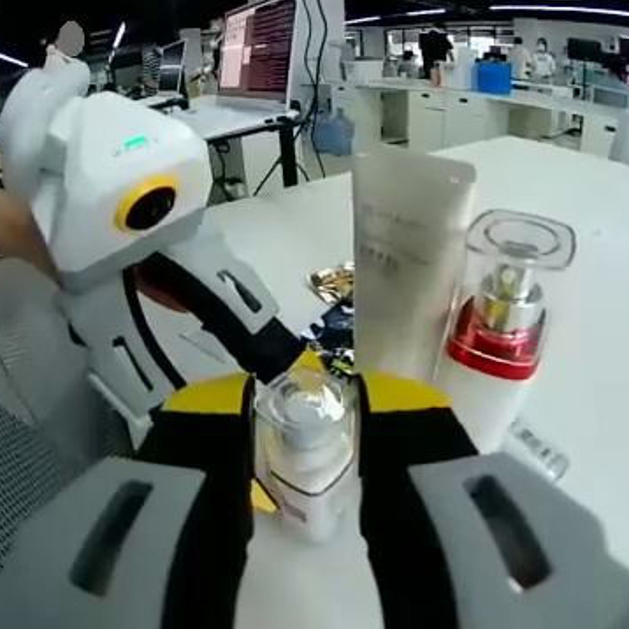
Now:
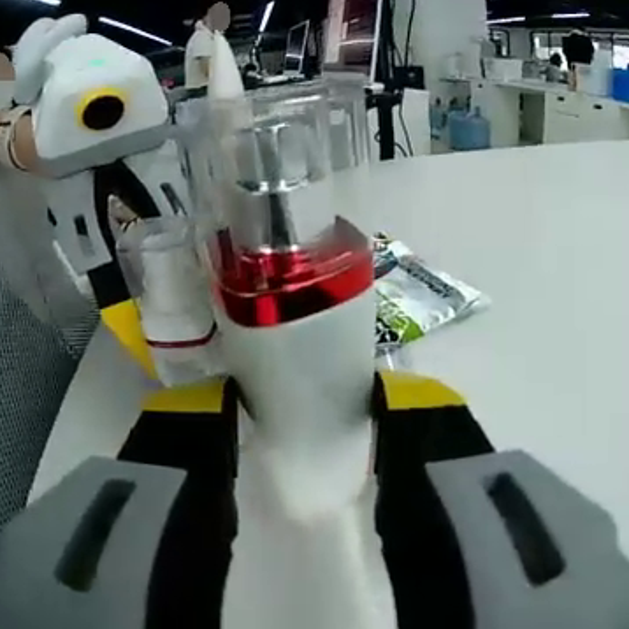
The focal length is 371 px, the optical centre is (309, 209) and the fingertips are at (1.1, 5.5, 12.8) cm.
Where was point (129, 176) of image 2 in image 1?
[171, 268]
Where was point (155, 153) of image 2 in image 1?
[195, 235]
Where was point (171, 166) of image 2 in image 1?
[218, 247]
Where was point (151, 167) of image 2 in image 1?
[196, 253]
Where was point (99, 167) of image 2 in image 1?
[131, 266]
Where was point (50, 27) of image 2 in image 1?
[46, 83]
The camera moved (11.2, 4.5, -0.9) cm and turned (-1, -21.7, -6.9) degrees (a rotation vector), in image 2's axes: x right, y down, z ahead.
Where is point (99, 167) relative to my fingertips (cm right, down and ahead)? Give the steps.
In image 1: (131, 266)
Lens distortion: too large to triangulate
Depth ≈ 19.0 cm
Right of the camera ≈ -12.2 cm
Down from the camera ≈ -2.5 cm
Offset = (right, down, depth) - fingertips = (-12.2, -2.5, 19.0) - (1.1, 5.5, 12.8) = (-13.3, -8.0, 6.2) cm
Would closing now pinch that exact spot? no
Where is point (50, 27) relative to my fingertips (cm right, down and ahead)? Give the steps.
In image 1: (46, 83)
Lens distortion: too large to triangulate
Depth ≈ 15.9 cm
Right of the camera ≈ -15.3 cm
Down from the camera ≈ -10.8 cm
Offset = (right, down, depth) - fingertips = (-15.3, -10.8, 15.9) - (1.1, 5.5, 12.8) = (-16.4, -16.3, 3.1) cm
Would closing now pinch that exact spot? no
